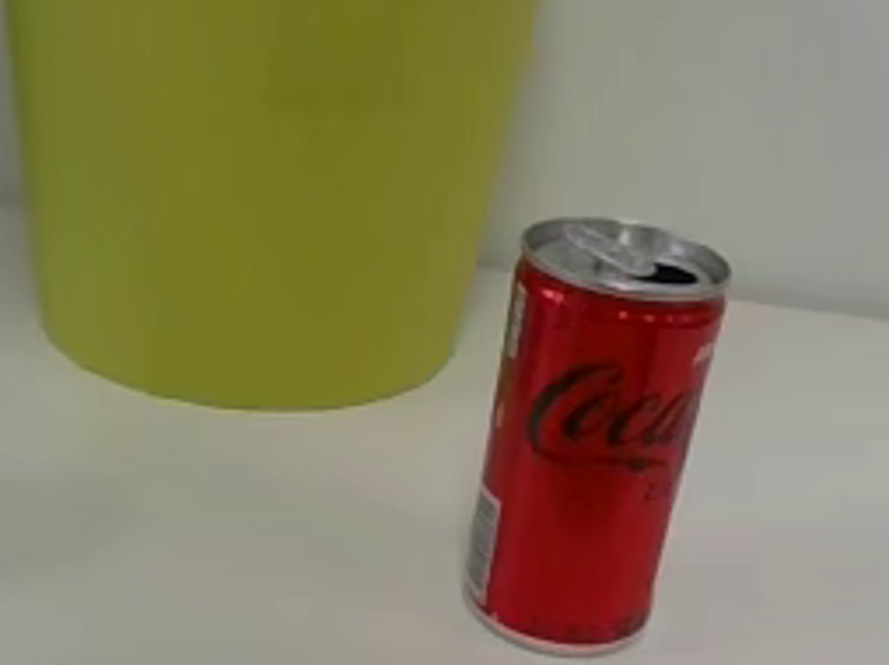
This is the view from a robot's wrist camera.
Q: Ignore everything else; how wide is the red can near [607, 362]?
A: 4.9 centimetres
Q: Looking at this picture, how long is the red can near [607, 362]?
A: 11.2 centimetres
